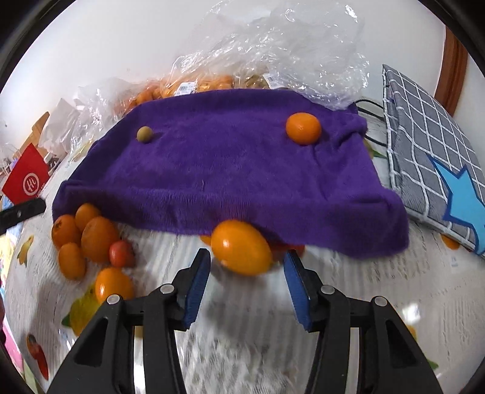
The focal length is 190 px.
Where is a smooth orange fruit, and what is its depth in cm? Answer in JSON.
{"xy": [242, 252], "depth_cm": 10.7}
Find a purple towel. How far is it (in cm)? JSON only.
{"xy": [230, 170], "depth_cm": 17.4}
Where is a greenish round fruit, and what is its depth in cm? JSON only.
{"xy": [144, 133], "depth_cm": 21.6}
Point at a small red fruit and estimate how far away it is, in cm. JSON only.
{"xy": [121, 253], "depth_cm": 11.6}
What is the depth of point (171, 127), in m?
0.245
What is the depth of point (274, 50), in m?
0.231
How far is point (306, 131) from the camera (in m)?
0.175
